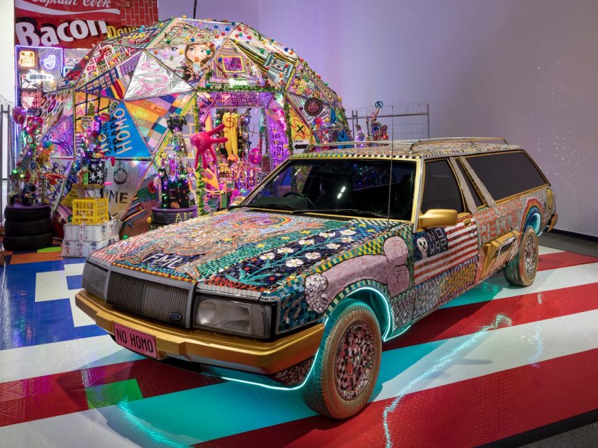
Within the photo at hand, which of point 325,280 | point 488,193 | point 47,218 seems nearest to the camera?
point 325,280

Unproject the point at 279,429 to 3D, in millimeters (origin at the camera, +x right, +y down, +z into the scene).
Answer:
(-113, 1162, 3078)

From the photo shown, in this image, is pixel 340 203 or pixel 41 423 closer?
pixel 41 423

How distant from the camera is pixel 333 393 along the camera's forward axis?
2.95 meters

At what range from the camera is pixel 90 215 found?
755cm

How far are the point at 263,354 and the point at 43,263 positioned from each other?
5.74 meters

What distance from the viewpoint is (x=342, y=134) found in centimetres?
1029

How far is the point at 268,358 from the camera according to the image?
256cm

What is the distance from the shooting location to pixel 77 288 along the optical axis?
5.99 m

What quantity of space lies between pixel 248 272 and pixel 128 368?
1.62m

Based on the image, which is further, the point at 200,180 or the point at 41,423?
the point at 200,180

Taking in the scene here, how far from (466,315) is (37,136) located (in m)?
7.89

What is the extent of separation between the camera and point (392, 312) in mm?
3363

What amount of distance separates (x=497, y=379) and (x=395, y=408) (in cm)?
87

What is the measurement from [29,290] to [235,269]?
4028 millimetres

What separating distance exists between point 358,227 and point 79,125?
689cm

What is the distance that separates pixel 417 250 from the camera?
3597 millimetres

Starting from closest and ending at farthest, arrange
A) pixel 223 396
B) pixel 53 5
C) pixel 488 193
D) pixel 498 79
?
pixel 223 396, pixel 488 193, pixel 498 79, pixel 53 5

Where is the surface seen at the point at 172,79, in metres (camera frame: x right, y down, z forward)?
(-2.11, -2.41, 8.98)

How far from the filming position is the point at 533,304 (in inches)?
212

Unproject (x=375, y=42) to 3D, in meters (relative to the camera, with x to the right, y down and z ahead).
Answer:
(1.93, -4.60, 13.60)

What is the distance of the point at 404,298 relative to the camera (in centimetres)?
348

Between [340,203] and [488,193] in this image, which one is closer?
[340,203]
